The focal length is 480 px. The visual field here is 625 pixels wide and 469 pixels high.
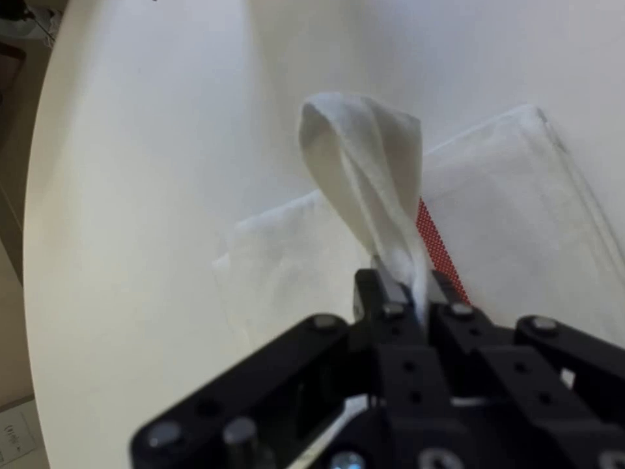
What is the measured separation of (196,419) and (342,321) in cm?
4.7

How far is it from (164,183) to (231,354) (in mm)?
148

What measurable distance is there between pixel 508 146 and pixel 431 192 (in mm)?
45

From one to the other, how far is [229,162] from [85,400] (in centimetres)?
30.8

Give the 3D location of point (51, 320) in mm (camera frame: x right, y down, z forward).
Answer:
(-277, 91, 505)

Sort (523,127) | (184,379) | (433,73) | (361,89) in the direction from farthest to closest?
(184,379)
(361,89)
(433,73)
(523,127)

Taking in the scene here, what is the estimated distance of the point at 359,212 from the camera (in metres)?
0.17

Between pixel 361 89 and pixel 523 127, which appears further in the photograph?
pixel 361 89

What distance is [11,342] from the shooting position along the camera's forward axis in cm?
179.1

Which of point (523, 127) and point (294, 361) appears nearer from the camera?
point (294, 361)

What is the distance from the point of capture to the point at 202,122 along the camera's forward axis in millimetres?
360

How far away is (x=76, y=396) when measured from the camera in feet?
1.61

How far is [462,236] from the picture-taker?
25.7 centimetres

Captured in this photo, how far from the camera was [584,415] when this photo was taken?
85 mm

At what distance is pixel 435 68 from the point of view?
0.26 metres

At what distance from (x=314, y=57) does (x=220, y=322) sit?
203 millimetres

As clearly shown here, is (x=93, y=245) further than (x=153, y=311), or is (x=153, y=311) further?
(x=93, y=245)

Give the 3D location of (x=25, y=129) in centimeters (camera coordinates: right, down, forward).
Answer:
(-120.8, -44.1, 201.2)

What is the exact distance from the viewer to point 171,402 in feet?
1.33

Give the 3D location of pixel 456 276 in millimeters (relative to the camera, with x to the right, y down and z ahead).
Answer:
(79, 23, 261)

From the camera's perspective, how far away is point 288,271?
1.068ft

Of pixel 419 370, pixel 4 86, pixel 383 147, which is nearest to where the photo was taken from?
pixel 419 370

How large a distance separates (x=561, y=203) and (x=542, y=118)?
0.04 m
